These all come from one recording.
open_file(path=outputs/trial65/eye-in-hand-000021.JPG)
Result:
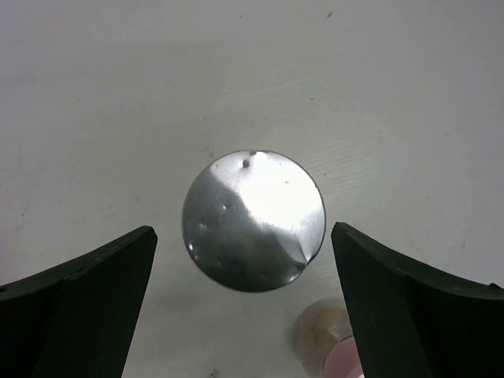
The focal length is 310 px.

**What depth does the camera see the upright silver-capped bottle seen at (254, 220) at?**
approx. 0.121 m

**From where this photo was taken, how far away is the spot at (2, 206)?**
approx. 0.270 m

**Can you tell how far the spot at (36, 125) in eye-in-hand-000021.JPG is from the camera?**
approx. 0.281 m

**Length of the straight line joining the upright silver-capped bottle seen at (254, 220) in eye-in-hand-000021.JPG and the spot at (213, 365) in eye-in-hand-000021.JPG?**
approx. 0.188 m

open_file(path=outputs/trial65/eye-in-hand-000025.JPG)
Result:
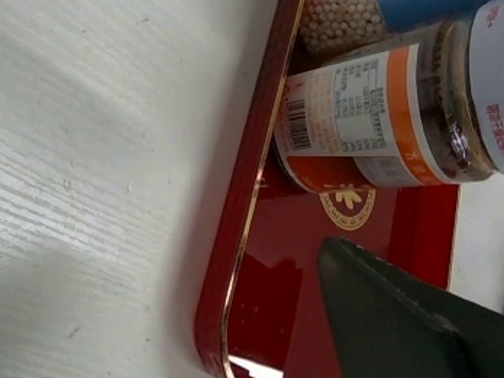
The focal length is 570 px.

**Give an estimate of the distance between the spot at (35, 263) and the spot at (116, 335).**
approx. 0.038 m

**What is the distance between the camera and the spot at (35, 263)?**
approx. 0.159 m

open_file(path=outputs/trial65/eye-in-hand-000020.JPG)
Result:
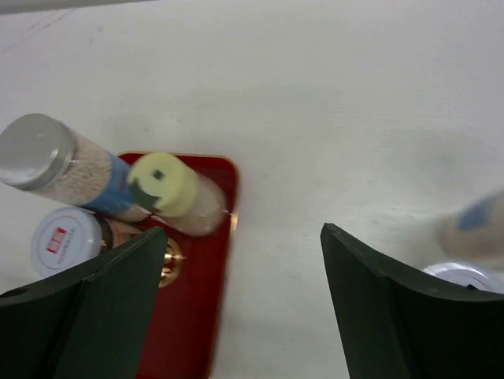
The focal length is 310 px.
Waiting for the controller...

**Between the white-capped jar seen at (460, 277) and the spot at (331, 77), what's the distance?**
approx. 0.253 m

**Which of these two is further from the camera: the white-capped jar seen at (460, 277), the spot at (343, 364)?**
the spot at (343, 364)

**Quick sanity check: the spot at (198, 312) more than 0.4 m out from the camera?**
no

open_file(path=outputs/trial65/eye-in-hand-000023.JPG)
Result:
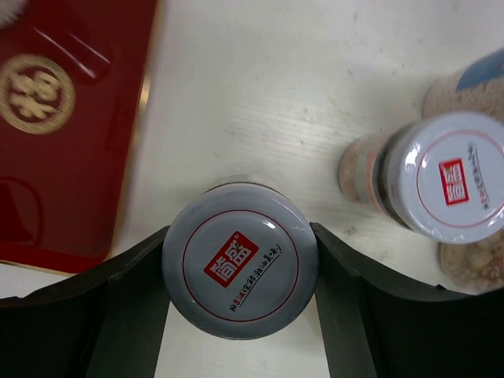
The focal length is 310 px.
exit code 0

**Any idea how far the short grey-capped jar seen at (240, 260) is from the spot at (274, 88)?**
approx. 0.159 m

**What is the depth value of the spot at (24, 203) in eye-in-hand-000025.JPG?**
approx. 0.158 m

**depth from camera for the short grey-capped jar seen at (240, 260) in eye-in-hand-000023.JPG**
approx. 0.114 m

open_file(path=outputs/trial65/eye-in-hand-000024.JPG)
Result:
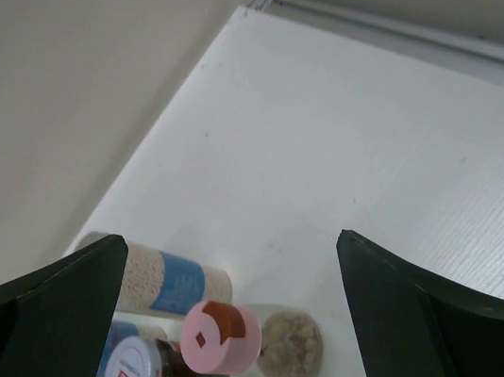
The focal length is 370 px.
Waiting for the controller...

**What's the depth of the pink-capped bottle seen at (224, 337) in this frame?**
approx. 0.236 m

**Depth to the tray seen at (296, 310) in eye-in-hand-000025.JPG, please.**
approx. 0.249 m

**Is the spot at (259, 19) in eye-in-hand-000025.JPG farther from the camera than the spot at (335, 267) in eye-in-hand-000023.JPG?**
yes

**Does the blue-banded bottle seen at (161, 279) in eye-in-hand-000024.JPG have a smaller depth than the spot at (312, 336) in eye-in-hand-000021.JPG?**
no

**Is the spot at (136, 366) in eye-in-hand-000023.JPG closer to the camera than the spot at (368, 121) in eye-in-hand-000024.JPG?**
yes

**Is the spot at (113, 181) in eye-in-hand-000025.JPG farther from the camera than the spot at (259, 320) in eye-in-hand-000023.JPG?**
yes

